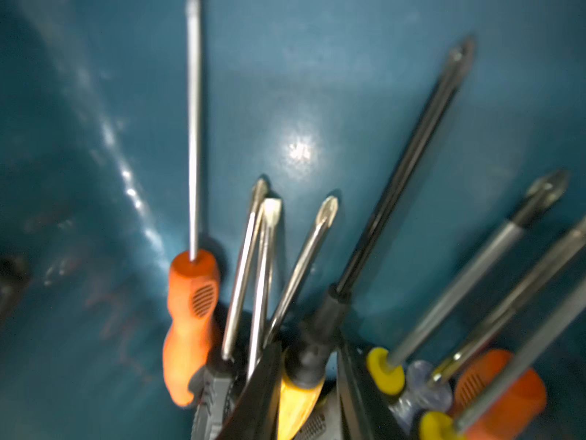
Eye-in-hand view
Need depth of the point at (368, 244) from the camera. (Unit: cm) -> 7.8cm
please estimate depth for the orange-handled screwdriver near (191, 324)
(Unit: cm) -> 10.1cm
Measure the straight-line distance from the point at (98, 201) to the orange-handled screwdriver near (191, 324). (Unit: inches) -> 2.1in
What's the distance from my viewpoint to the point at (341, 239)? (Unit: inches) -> 3.3in
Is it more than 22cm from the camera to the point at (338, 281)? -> nope
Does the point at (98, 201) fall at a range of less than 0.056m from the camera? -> nope
